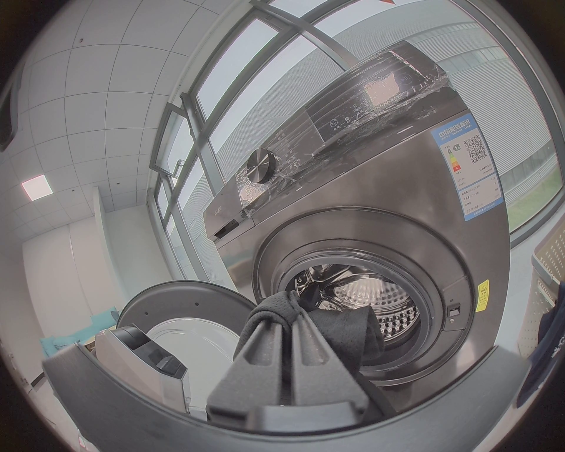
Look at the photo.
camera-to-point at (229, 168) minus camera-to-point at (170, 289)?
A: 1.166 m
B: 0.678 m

A

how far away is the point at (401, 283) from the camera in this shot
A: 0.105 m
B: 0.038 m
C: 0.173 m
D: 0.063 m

C

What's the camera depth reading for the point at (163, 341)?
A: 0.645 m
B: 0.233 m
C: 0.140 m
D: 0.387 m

B

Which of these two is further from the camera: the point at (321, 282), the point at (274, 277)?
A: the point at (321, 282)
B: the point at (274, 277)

A

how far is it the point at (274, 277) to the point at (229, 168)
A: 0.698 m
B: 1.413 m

B

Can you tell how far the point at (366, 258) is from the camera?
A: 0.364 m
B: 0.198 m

B

